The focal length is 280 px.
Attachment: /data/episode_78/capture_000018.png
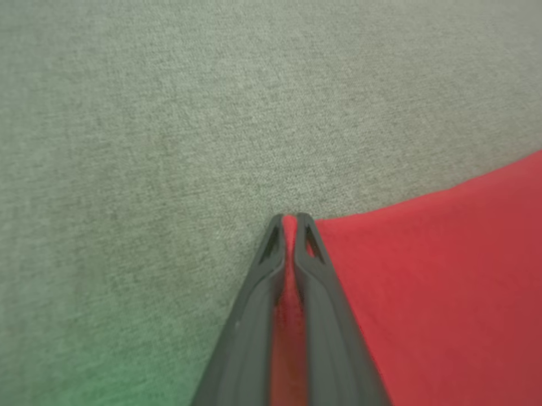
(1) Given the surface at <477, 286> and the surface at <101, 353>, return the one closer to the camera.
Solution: The surface at <101, 353> is closer to the camera.
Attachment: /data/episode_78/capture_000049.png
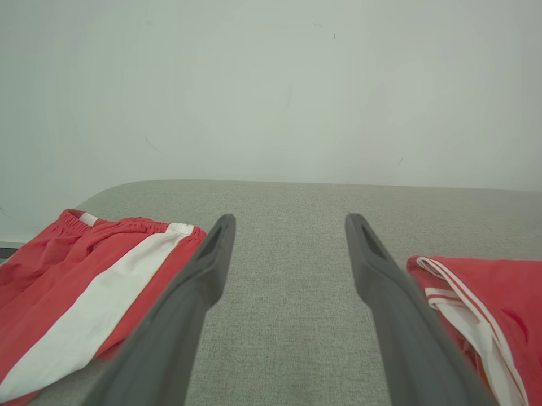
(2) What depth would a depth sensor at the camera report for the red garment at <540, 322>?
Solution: Around 17.8 cm.
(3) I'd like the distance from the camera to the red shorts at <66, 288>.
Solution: The red shorts at <66, 288> sits about 20.9 cm away.
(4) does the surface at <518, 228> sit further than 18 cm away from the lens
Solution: yes
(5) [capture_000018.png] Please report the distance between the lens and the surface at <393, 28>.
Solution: That's 15.3 cm.
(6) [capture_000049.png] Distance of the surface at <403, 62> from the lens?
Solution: Somewhere near 53.9 cm.
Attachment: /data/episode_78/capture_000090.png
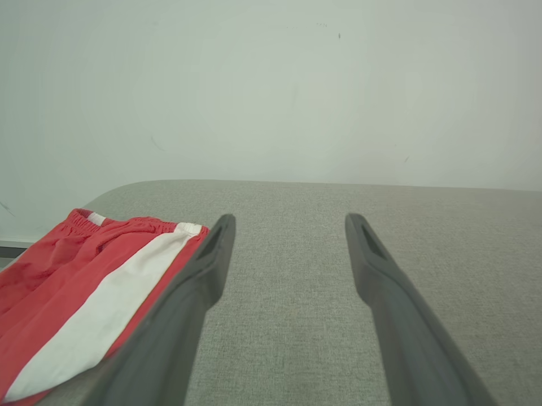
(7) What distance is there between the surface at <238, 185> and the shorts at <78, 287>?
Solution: It's about 29.7 cm.
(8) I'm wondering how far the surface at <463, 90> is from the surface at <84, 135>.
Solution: Roughly 84.8 cm in a straight line.
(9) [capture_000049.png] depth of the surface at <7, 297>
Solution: The depth is 21.9 cm.
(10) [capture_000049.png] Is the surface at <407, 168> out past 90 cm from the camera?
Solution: no
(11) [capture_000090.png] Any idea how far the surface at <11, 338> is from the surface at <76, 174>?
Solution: It's about 62.3 cm.
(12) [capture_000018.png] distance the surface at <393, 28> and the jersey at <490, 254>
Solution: approx 13.2 cm
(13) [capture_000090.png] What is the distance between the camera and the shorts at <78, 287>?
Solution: Around 21.2 cm.
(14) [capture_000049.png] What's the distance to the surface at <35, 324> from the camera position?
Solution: About 18.6 cm from the camera.
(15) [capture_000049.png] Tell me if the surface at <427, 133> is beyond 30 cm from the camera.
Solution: yes
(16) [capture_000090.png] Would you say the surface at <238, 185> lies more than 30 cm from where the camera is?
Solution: yes
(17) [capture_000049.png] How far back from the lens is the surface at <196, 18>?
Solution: Looks like 53.8 cm.
